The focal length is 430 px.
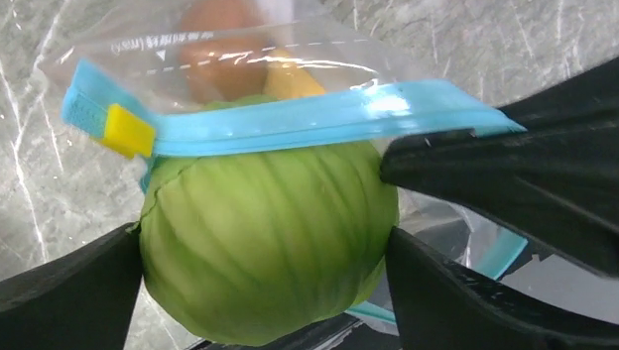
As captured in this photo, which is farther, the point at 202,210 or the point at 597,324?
the point at 202,210

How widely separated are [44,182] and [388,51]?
306 mm

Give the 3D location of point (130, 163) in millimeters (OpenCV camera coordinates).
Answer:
(-145, -10, 338)

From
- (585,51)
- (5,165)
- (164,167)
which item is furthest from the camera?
(585,51)

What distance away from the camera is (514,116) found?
11.3 cm

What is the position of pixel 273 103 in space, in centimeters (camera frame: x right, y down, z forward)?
(-1.0, -1.9, 11.3)

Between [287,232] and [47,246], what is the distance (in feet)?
0.985

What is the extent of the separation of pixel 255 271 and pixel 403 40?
330 mm

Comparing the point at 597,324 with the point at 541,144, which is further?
the point at 541,144

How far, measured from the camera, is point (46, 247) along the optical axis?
32.8cm

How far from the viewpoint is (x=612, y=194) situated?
115 millimetres

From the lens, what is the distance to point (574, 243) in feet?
0.438

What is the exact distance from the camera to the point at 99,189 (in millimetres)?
334

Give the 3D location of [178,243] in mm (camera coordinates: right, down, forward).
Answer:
(-36, 19, 116)

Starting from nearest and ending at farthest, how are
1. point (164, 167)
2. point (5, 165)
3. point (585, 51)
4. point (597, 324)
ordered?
point (597, 324), point (164, 167), point (5, 165), point (585, 51)

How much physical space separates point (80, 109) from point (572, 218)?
14.3cm

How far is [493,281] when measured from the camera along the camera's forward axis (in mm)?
98

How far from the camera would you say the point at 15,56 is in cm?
30.2

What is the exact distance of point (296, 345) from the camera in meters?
0.406

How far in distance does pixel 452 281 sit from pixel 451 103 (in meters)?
0.041

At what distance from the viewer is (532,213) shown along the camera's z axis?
0.134m

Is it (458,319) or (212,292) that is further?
(212,292)

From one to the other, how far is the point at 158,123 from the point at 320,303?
0.070 m
